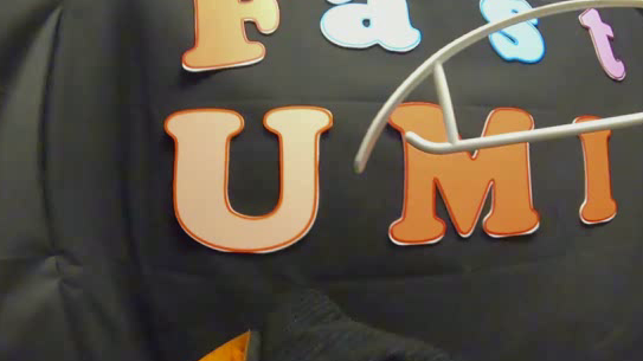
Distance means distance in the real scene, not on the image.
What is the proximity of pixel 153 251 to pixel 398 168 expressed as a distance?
0.550 m

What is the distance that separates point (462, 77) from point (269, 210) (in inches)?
20.56

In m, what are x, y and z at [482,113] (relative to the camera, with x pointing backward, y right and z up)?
(-0.753, 0.351, 0.157)

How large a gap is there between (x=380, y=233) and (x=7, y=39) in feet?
2.945

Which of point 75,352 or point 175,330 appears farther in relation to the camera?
point 175,330

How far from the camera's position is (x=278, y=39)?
0.779 m

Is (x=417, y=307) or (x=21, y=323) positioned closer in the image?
(x=21, y=323)

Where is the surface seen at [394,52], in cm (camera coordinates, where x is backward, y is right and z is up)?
(-77.7, 16.7, 31.3)

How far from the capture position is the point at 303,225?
740mm

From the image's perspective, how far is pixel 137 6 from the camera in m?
0.775

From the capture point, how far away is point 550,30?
2.490ft

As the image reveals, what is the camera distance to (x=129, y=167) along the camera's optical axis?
755 mm

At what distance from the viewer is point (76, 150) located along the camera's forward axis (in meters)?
0.690

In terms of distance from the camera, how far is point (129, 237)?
0.749 metres

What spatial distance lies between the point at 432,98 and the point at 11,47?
2.973 ft

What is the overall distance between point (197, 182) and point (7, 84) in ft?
1.563

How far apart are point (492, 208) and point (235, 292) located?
564 millimetres

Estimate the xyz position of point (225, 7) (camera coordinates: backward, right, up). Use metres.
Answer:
(-0.781, -0.216, 0.460)

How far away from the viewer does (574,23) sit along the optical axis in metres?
0.758

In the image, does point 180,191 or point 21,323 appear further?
point 180,191

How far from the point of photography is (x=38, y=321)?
20.77 inches
